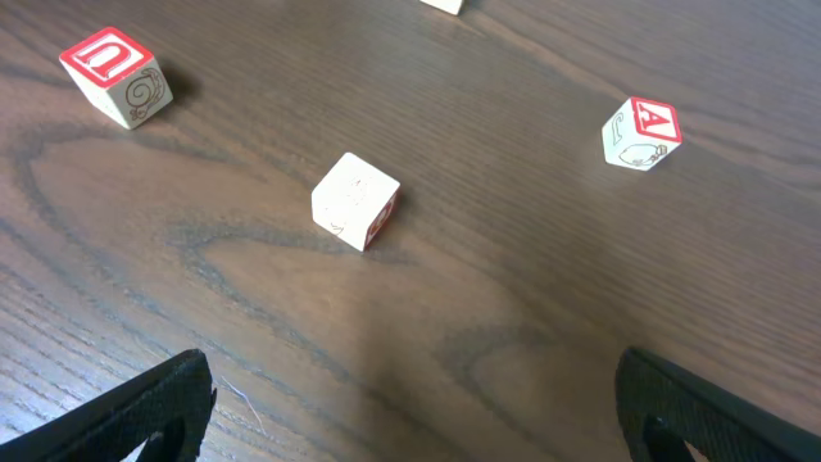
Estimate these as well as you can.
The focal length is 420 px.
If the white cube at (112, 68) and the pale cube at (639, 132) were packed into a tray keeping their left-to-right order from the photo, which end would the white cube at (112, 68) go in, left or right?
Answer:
left
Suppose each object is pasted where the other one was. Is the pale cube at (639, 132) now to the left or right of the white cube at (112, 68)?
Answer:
left
